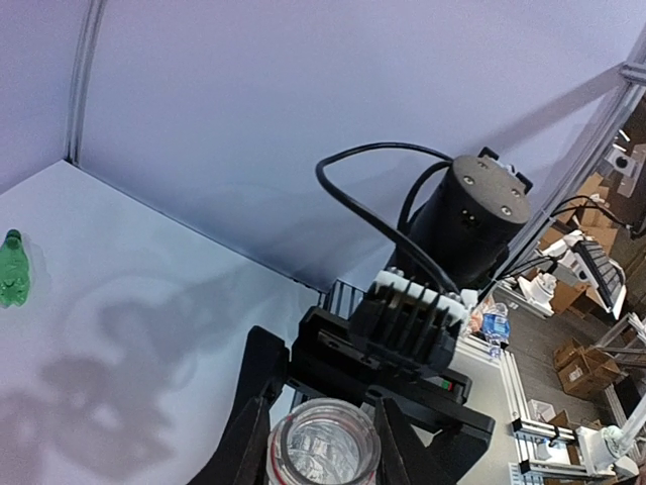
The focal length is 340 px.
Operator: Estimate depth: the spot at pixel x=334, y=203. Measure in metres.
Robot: 0.674 m
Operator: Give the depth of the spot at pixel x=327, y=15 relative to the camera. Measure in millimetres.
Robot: 495 mm
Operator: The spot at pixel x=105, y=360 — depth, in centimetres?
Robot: 40.1 cm
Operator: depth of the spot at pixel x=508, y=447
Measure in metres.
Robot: 0.578 m
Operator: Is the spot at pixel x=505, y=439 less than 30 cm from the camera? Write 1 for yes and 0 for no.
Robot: 0
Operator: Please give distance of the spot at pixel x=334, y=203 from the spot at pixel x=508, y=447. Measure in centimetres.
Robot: 65.6 cm
